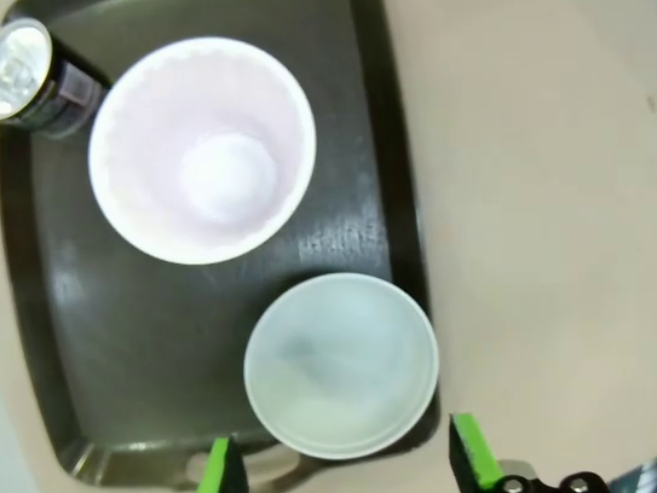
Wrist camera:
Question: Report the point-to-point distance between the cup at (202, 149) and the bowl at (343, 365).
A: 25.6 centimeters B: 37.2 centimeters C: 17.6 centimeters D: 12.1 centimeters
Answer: C: 17.6 centimeters

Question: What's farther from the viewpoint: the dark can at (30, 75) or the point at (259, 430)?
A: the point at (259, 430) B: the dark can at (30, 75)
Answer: A: the point at (259, 430)

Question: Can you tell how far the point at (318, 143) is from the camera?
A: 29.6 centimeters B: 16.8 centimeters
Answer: A: 29.6 centimeters

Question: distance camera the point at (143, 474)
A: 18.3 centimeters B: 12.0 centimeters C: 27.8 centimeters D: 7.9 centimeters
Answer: C: 27.8 centimeters

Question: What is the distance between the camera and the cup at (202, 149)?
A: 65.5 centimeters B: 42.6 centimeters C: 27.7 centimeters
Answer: C: 27.7 centimeters

